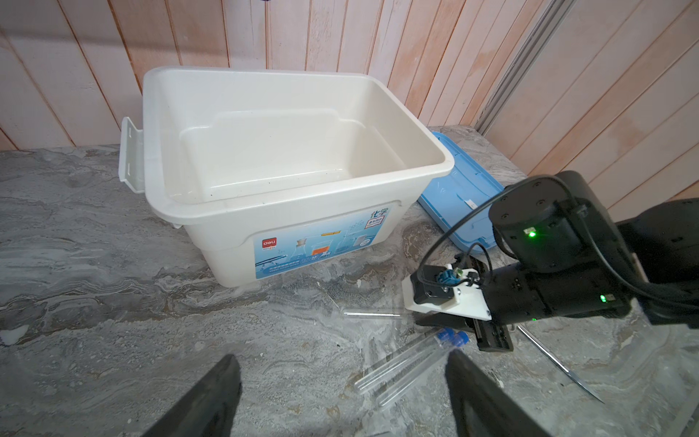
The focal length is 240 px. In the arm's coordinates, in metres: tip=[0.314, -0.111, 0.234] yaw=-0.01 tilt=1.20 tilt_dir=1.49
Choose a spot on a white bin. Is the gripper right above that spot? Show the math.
White bin: at (289, 164)
Going straight down, the gripper lands at: (301, 426)
Gap right in the image ≈ -0.061 m
Gap up in the image ≈ 0.360 m
Image right, in the arm's axes = (cos(yaw), sin(yaw)) = (cos(-0.01), sin(-0.01)) = (1.000, -0.010)
Image up, in the arm's axes = (-sin(yaw), cos(yaw)) = (0.010, 1.000)
Move = gap right * image right + gap up * image up = -0.061 * (1.000, -0.010) + 0.360 * (0.010, 1.000) = (-0.057, 0.361) m
Goal = tip + move = (0.314, -0.111) + (-0.057, 0.361) = (0.257, 0.250) m
Length of the move = sqrt((-0.057)^2 + 0.361^2) = 0.365 m
Lined up (within 0.02 m)? 0.365 >= 0.02, so no
